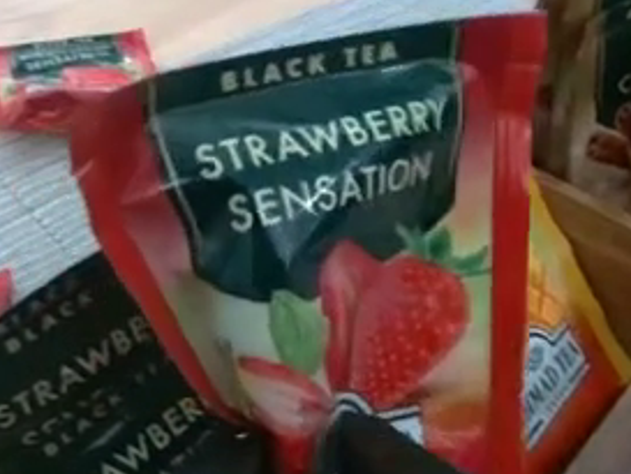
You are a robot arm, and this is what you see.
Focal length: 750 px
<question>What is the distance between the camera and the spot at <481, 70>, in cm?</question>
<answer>around 12 cm</answer>
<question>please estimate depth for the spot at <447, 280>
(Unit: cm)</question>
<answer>around 12 cm</answer>
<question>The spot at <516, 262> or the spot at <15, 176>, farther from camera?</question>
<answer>the spot at <15, 176></answer>
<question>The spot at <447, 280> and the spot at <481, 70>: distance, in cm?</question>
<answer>around 3 cm</answer>
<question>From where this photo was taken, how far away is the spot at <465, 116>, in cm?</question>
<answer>around 12 cm</answer>
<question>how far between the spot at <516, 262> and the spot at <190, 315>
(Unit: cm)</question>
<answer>around 5 cm</answer>
